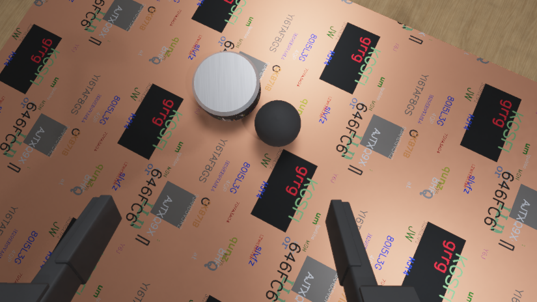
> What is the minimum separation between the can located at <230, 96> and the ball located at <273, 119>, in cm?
1.2 centimetres.
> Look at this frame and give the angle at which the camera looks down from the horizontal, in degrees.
83°.
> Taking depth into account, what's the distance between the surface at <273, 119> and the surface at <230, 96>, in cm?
6.6 centimetres.
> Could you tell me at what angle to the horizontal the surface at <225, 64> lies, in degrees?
0°.
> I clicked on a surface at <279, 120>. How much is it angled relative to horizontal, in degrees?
7°.
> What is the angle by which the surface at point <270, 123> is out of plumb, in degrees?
68°.
